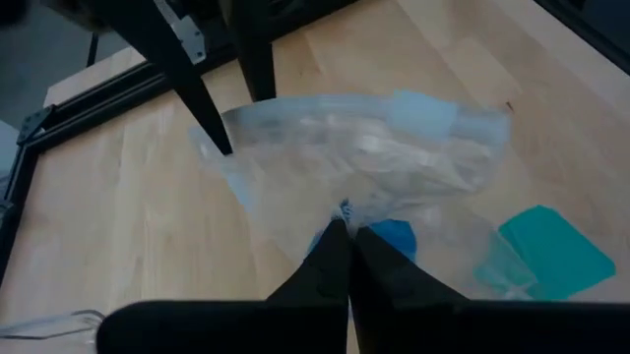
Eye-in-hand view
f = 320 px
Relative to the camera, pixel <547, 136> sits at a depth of 11 inches.
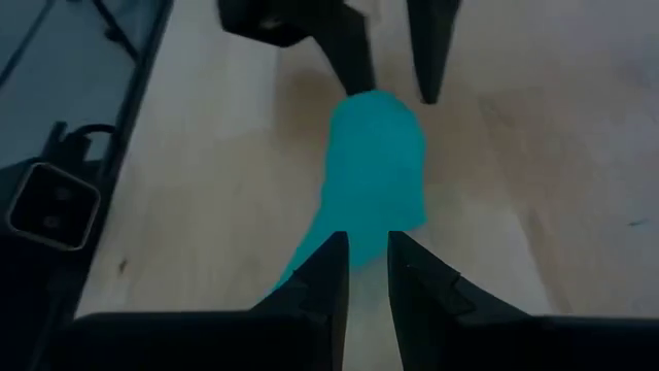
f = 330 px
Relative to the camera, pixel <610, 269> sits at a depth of 6 inches.
